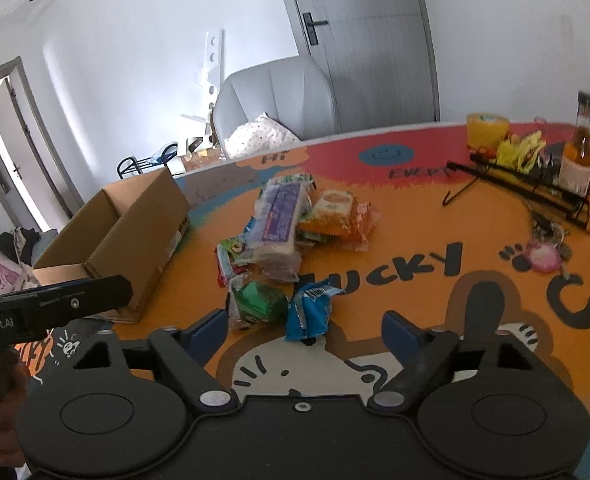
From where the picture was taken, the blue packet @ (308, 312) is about 233 millimeters away.
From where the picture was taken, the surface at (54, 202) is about 2370 millimeters away.
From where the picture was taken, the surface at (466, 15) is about 876 millimeters away.
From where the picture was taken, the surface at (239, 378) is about 227 millimeters away.
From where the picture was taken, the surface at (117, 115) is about 2023 millimeters away.
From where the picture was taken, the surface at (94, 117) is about 2035 millimeters away.
